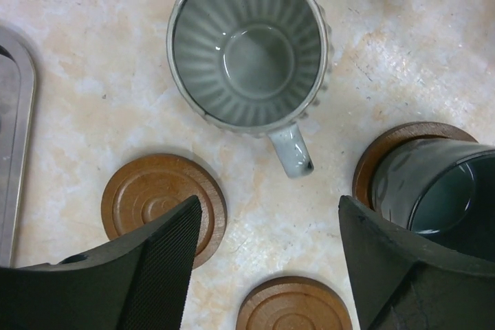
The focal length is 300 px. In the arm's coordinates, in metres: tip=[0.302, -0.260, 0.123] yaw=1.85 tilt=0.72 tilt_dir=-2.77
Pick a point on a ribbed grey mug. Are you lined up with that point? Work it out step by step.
Ribbed grey mug: at (249, 48)
Spot straight below the gripper: (280, 168)
Offset right in the picture ~ -0.024 m
Offset up in the picture ~ 0.095 m
Picture right, in the arm's axes = (cos(yaw), sin(yaw)) = (cos(1.85), sin(1.85)) = (-0.276, 0.961)
Picture up, in the arm's axes = (-sin(yaw), cos(yaw)) = (-0.961, -0.276)
Move = offset right * picture right + offset up * picture up = -0.024 * (-0.276, 0.961) + 0.095 * (-0.961, -0.276) = (-0.085, -0.049) m
Goal = tip + move = (0.302, -0.260) + (-0.085, -0.049) = (0.217, -0.309) m
Length of the move = sqrt((-0.085)**2 + (-0.049)**2) = 0.098 m
Lined up (within 0.02 m)? 0.098 >= 0.02, so no
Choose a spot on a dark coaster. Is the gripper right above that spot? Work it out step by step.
Dark coaster: at (160, 179)
Spot straight below the gripper: (280, 168)
Offset right in the picture ~ -0.101 m
Offset up in the picture ~ -0.008 m
Picture right, in the arm's axes = (cos(yaw), sin(yaw)) = (cos(1.85), sin(1.85)) = (-0.276, 0.961)
Picture up, in the arm's axes = (-sin(yaw), cos(yaw)) = (-0.961, -0.276)
Move = offset right * picture right + offset up * picture up = -0.101 * (-0.276, 0.961) + (-0.008) * (-0.961, -0.276) = (0.036, -0.095) m
Goal = tip + move = (0.302, -0.260) + (0.036, -0.095) = (0.338, -0.355) m
Length of the move = sqrt(0.036**2 + (-0.095)**2) = 0.102 m
Lined up (within 0.02 m)? 0.102 >= 0.02, so no
